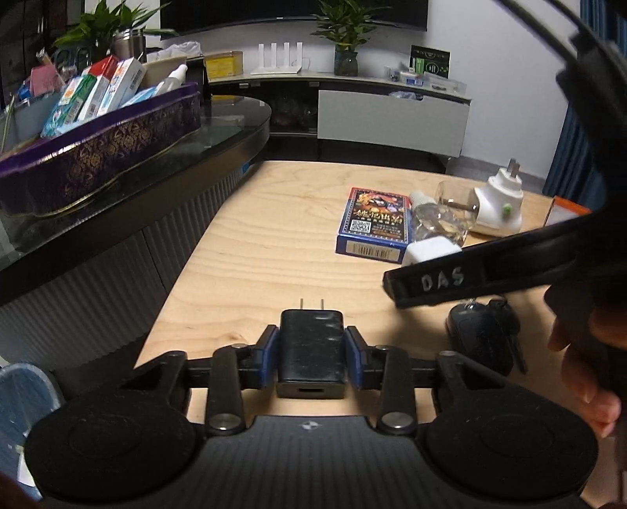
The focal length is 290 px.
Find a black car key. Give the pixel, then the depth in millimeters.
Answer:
(482, 337), 156 millimeters

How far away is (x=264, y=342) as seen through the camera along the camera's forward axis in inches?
4.88

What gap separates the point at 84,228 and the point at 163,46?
178.9cm

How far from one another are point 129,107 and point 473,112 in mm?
1662

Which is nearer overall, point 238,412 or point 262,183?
point 238,412

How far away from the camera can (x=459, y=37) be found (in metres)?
0.993

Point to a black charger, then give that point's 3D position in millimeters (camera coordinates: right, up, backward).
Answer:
[312,352], at (0, -41, -138)

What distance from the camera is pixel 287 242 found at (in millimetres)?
246

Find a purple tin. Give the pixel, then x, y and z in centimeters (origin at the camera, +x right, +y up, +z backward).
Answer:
[98, 157], at (-17.6, 9.1, -18.0)

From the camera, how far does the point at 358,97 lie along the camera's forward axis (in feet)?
3.188

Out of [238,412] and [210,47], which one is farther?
[210,47]

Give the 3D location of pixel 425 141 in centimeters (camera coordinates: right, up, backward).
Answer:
(46.4, 51.7, -105.7)

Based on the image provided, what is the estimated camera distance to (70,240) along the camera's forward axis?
15.7 centimetres

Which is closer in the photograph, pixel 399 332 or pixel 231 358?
pixel 231 358

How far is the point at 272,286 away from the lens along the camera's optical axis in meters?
0.207

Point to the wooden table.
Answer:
[274,266]

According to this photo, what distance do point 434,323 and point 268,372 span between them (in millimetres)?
122

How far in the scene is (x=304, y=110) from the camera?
3.770 feet

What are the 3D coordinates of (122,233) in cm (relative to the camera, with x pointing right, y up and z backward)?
(-14.8, 2.7, -19.3)

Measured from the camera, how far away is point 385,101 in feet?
3.175

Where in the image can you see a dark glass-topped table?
(220, 129)

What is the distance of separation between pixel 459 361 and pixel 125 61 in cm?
51.5
